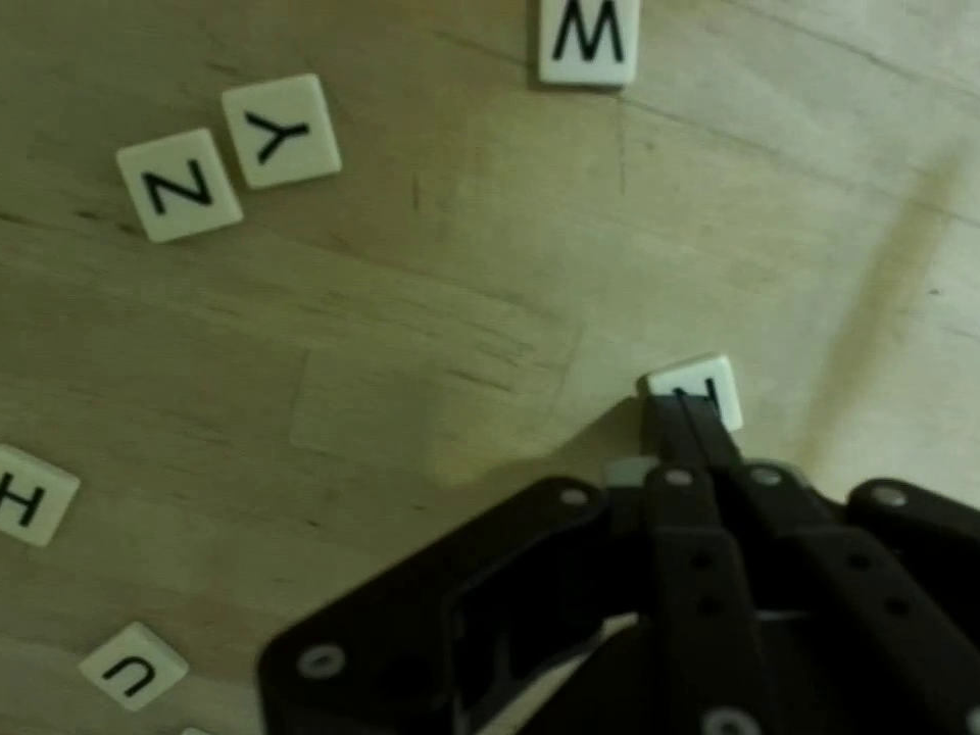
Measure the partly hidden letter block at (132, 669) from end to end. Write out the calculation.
Physical size ≈ 2.0 cm
Endpoints: (106, 692), (165, 642)
Apparent size = √((165 − 106)² + (692 − 642)²) = 77 px
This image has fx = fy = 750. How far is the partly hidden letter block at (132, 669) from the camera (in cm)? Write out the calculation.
Distance = focal length × physical size / apparent size = 750 × 2.0 / 77 = 19.5 cm
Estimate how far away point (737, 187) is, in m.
0.16
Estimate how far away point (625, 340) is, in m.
0.17
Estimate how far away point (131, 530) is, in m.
0.18
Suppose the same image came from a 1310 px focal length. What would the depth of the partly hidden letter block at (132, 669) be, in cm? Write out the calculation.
Distance = focal length × physical size / apparent size = 1310 × 2.0 / 77 = 34.0 cm
